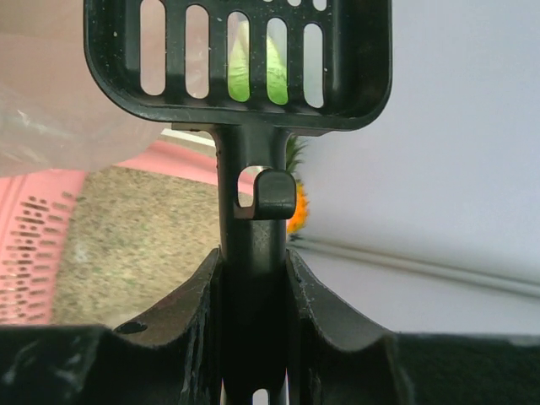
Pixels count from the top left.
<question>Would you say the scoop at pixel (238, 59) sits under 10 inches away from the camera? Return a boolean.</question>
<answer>true</answer>
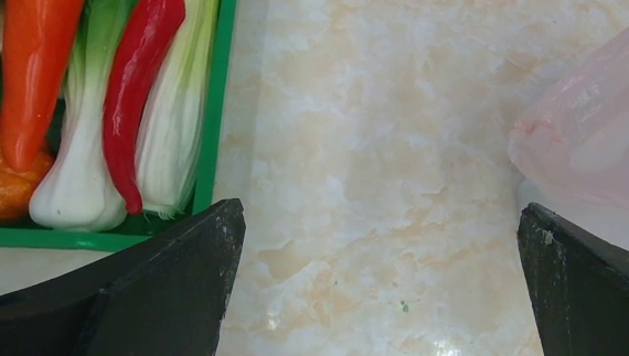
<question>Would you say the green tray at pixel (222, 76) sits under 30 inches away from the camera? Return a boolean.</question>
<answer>true</answer>
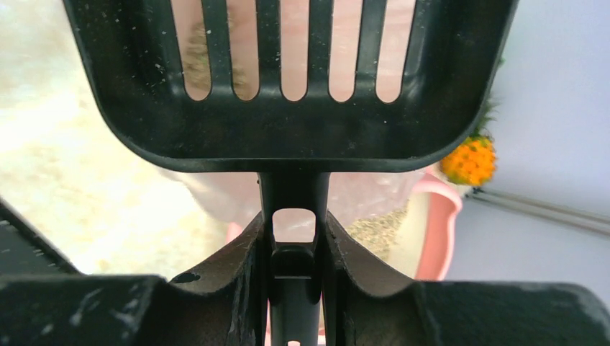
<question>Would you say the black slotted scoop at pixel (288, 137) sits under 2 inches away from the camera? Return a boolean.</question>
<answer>false</answer>
